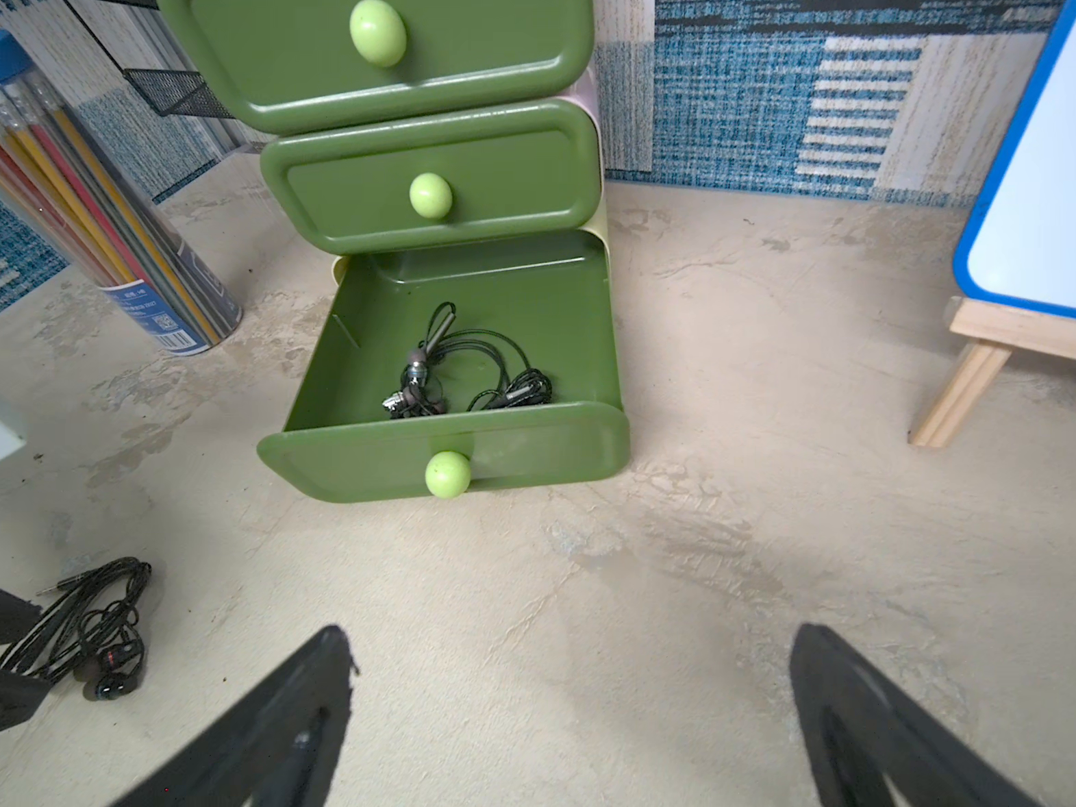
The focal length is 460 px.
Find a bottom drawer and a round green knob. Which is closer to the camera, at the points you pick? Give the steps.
Bottom drawer: pixel (528, 288), depth ≈ 39.1 cm
Round green knob: pixel (377, 29), depth ≈ 21.0 cm
Comparison: 21.0 < 39.1
Closer: round green knob
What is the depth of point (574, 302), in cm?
37.5
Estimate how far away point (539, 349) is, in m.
0.35
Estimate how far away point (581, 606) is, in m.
0.24
